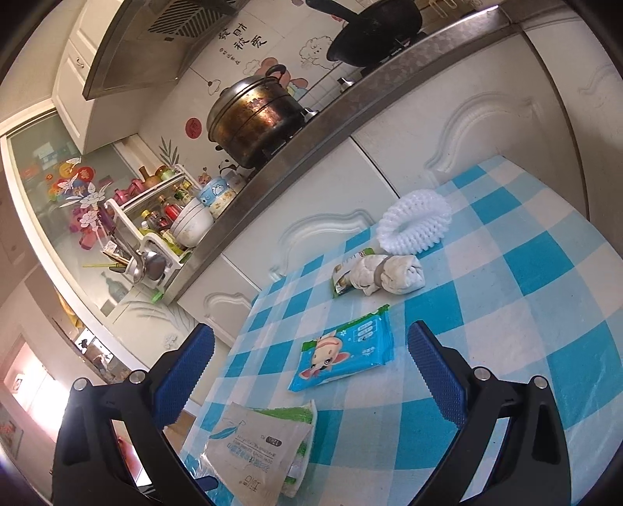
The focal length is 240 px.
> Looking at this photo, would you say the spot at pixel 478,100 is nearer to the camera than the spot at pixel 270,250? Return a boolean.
True
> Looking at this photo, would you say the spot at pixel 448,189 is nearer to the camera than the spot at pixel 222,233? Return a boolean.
True
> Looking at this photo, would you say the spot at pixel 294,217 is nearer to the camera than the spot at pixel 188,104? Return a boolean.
True
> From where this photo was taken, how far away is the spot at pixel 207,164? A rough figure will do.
40 in.
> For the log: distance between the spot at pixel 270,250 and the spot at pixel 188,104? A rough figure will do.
36 in.
